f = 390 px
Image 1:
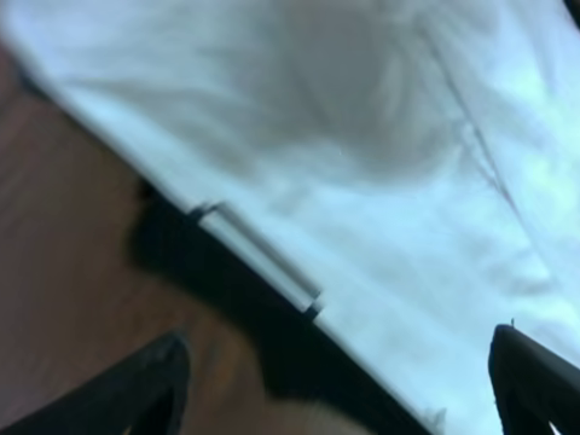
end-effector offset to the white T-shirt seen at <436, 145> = 0.053 m right, 0.019 m up and 0.133 m forward.
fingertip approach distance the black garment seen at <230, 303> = 0.125 m.
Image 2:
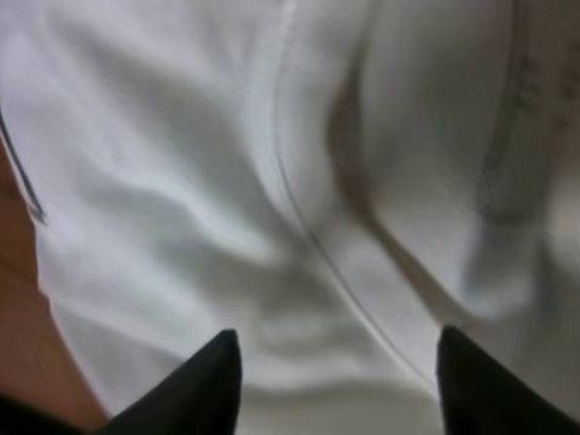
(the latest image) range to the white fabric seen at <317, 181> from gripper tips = 0.073 m.
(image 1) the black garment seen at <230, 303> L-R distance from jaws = 0.066 m left.
